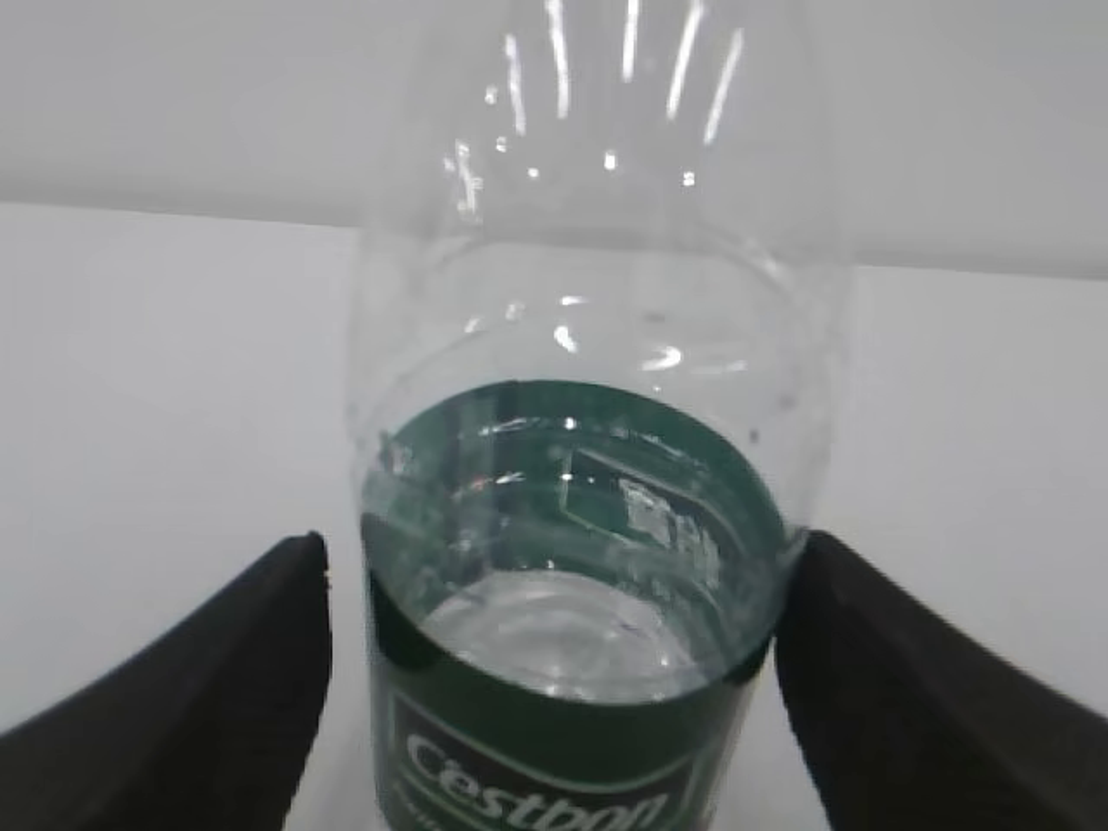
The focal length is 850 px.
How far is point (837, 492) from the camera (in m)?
0.243
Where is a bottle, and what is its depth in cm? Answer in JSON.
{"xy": [601, 281], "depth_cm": 34.4}
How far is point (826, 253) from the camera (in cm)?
39.9
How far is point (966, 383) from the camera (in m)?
0.295
